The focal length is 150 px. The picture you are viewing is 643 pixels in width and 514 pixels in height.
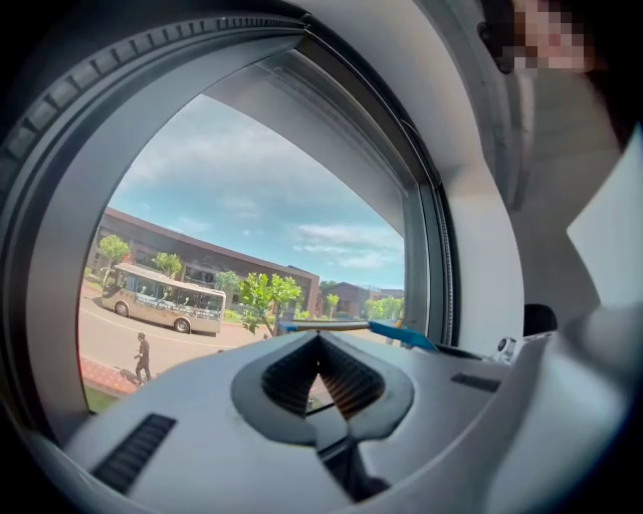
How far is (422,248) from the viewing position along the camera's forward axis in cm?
57.2

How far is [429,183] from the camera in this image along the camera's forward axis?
1.919ft

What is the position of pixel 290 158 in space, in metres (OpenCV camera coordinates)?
(-0.067, -0.259, 0.351)

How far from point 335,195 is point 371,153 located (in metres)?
0.295

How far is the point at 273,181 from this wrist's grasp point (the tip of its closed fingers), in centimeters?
34.6

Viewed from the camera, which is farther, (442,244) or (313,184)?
(442,244)

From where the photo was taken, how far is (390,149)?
1.685ft

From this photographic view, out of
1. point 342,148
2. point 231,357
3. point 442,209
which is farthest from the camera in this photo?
point 442,209

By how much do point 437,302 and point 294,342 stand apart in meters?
0.611

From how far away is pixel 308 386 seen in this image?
87 millimetres

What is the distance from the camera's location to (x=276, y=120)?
311mm

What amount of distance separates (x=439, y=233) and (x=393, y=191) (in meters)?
0.268

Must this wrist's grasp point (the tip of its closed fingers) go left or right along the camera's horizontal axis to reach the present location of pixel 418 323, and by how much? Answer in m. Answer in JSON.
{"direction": "right", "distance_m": 0.391}

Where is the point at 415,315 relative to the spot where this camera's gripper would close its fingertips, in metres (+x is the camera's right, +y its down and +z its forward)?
(0.387, 0.182, 0.412)

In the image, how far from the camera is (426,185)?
608 millimetres

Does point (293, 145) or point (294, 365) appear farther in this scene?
point (293, 145)

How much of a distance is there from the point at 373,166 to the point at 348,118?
0.199m

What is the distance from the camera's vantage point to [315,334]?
98 mm

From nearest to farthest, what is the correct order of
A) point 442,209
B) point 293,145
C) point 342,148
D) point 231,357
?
point 231,357, point 293,145, point 342,148, point 442,209

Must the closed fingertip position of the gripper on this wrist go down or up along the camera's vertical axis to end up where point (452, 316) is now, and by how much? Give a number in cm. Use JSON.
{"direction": "down", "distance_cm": 16.4}

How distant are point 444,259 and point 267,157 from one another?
68.9cm

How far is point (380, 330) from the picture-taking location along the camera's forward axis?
0.190m

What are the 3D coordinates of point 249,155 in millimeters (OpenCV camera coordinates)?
(-161, -246, 307)

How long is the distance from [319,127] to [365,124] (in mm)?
203

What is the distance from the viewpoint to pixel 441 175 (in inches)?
23.55

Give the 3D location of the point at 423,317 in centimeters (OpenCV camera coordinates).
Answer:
(41.3, 23.6, 49.4)

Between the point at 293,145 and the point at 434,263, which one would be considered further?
the point at 434,263
